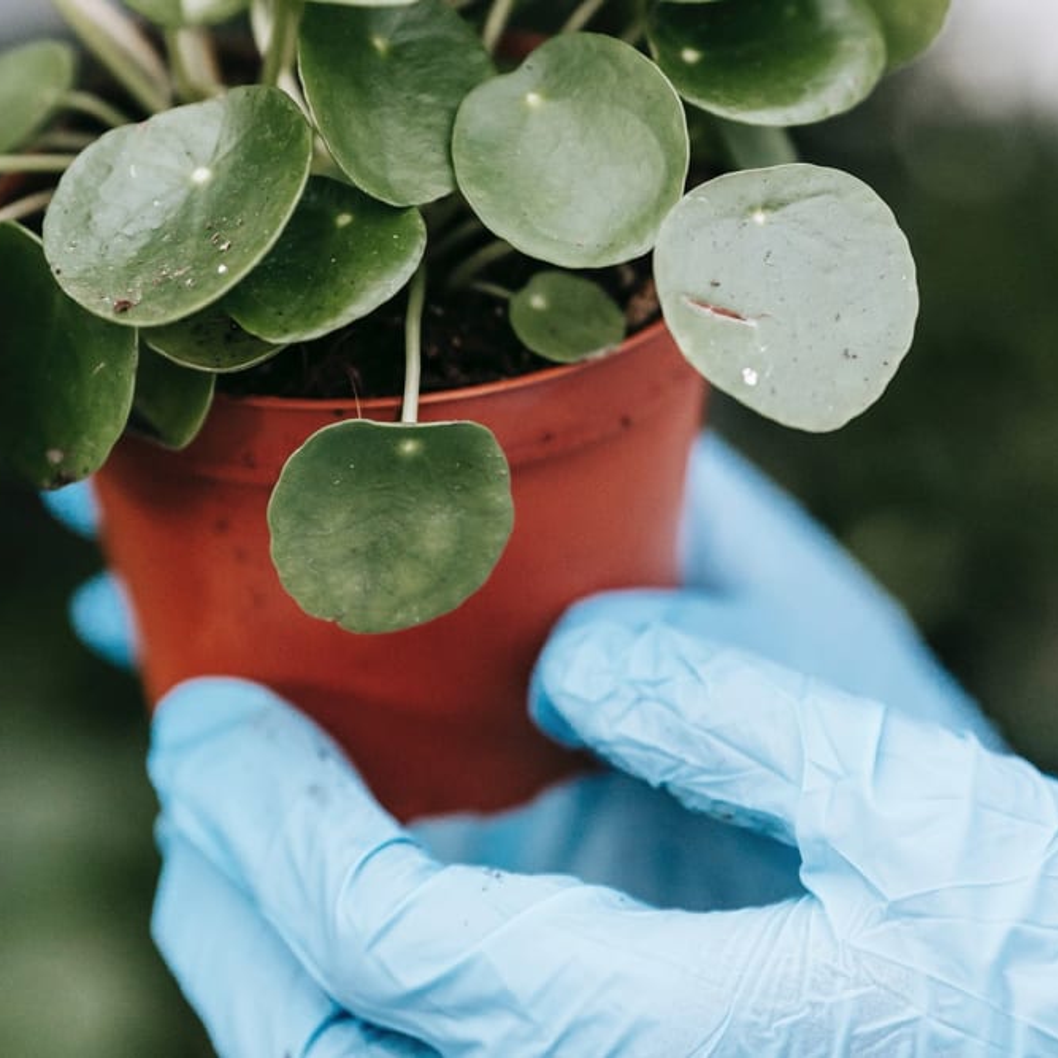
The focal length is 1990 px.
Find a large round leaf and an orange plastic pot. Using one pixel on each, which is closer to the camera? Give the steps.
Large round leaf: pixel (178, 205), depth ~ 30.2 cm
Orange plastic pot: pixel (459, 657), depth ~ 36.4 cm
Compare the depths: 30.2 < 36.4
Answer: large round leaf
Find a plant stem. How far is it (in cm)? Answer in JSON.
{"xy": [413, 346], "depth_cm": 32.0}
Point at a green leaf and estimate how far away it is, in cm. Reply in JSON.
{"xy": [789, 292], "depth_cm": 29.2}
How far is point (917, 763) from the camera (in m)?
0.35
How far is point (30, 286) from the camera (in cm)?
32.0
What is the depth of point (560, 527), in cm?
36.1
